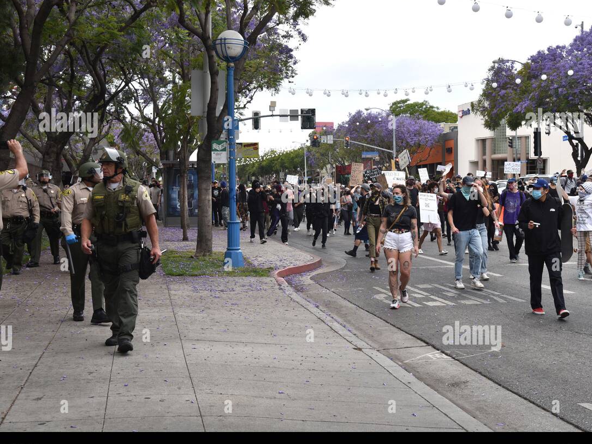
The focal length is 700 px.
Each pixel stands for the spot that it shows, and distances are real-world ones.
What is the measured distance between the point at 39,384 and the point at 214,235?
721 inches

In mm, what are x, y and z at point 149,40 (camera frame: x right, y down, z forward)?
(-4243, -5265, 20433)

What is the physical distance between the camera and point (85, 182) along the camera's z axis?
8.23 metres

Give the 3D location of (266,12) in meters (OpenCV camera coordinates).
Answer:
(-0.80, -5.75, 19.26)

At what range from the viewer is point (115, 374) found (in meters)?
5.75

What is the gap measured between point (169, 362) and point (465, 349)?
3228 millimetres

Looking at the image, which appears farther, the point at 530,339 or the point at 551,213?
the point at 551,213

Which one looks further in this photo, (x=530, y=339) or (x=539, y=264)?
(x=539, y=264)

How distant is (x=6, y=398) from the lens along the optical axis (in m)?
5.06

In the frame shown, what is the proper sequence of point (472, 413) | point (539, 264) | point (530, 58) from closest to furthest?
point (472, 413) < point (539, 264) < point (530, 58)

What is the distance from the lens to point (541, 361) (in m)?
6.89

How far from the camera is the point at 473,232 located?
11.6 m

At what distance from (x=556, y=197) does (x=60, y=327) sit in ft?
22.5

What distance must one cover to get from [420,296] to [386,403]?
580 centimetres

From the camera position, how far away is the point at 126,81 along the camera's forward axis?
80.2 feet

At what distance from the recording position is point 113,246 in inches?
263

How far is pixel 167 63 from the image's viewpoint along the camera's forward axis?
2770 centimetres

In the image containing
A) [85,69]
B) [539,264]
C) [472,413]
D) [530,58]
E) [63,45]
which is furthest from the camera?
[530,58]

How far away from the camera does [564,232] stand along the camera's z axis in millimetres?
9969

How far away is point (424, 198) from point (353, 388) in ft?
39.1

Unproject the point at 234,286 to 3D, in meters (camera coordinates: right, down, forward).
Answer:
(-1.01, 1.06, 11.63)

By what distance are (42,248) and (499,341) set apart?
546 inches

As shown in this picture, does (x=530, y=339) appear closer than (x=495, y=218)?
Yes
